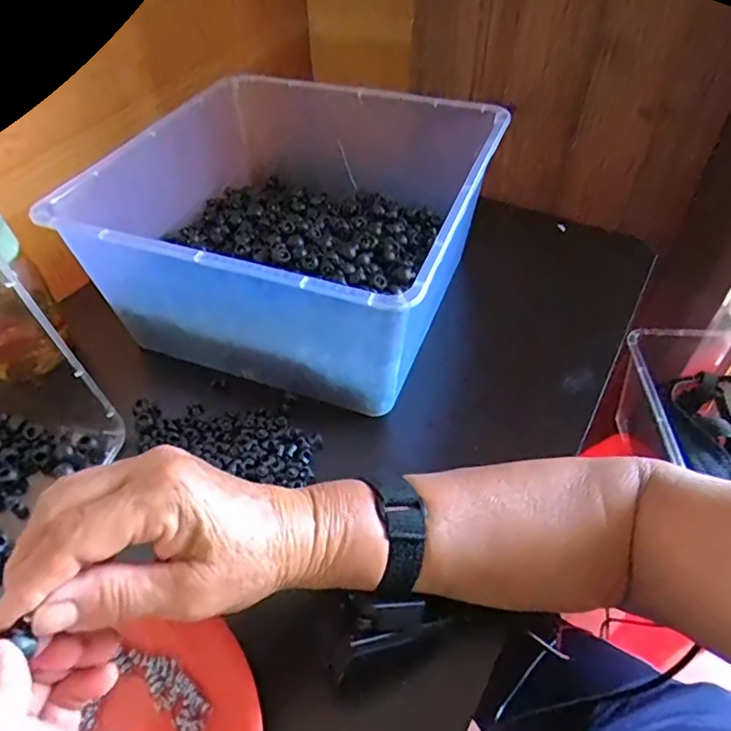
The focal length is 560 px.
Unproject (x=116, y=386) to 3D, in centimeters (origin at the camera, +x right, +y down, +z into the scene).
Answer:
(-24.6, 2.1, 55.4)

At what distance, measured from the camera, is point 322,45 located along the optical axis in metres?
0.860

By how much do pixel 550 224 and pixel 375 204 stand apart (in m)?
0.212

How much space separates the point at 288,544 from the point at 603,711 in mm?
373

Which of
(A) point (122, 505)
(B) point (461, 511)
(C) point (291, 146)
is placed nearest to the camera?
(A) point (122, 505)

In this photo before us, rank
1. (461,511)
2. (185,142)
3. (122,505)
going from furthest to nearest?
(185,142) > (461,511) > (122,505)

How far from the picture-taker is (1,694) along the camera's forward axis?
7.75 inches

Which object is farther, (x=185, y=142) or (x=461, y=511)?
(x=185, y=142)

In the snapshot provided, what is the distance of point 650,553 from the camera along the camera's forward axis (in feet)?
0.974

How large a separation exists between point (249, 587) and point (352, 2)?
770 mm

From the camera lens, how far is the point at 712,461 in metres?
0.667

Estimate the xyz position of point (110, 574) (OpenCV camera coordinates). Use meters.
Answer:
(-0.104, 0.085, 0.228)

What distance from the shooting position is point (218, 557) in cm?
23.6

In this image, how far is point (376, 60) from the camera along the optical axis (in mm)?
759

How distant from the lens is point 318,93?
1.861 ft

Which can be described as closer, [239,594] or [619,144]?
[239,594]

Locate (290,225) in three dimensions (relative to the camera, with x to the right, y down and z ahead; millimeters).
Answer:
(-71, -132, 531)

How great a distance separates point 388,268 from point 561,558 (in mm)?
290

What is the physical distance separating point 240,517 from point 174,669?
138 mm

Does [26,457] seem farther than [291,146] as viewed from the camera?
No

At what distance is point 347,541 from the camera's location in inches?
11.05

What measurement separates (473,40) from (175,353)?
1.561 feet

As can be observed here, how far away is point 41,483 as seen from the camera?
16.58 inches
